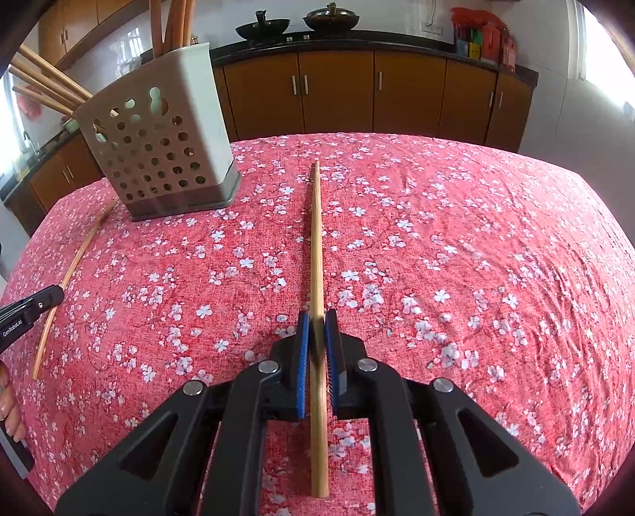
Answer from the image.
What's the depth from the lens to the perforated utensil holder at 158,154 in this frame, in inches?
6.3 in
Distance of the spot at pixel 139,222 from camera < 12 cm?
No
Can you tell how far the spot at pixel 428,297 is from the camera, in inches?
5.4 in
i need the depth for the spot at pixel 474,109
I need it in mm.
1056 mm
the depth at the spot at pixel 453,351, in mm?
112 mm
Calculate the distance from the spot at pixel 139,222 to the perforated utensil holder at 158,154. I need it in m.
0.091 m
